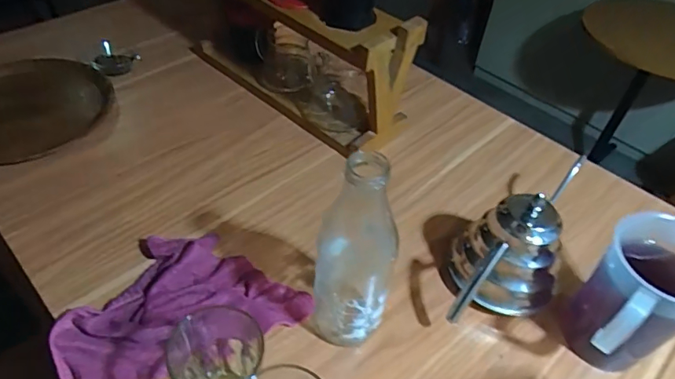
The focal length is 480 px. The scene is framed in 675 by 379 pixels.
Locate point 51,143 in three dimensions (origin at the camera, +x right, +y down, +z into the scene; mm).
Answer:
(-458, -74, 767)

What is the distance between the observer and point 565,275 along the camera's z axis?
70.2 centimetres

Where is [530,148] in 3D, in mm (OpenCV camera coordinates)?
(344, -72, 874)

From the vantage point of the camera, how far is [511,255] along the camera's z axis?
584 millimetres

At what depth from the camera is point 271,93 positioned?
2.997 ft

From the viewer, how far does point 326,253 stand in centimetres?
56.8

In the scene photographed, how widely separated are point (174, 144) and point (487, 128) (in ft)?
1.875

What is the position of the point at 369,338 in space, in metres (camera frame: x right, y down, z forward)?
(0.039, 0.184, 0.589)

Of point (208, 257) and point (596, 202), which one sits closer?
point (208, 257)

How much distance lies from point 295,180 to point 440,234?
0.814 ft

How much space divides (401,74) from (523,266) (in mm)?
364

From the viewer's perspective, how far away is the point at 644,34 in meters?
1.750

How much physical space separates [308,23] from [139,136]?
0.362 m

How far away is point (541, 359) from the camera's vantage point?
58.6cm

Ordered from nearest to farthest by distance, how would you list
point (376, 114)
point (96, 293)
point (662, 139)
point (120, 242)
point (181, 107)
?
1. point (96, 293)
2. point (120, 242)
3. point (376, 114)
4. point (181, 107)
5. point (662, 139)

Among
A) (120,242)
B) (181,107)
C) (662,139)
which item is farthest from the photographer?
(662,139)

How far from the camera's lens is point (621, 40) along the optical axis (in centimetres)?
180.7

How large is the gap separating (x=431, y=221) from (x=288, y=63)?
421 millimetres

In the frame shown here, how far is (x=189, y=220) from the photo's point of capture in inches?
27.83

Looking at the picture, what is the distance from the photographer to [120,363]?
535 millimetres

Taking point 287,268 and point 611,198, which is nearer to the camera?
point 287,268

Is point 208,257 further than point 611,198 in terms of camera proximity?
No

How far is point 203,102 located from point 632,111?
2054 millimetres
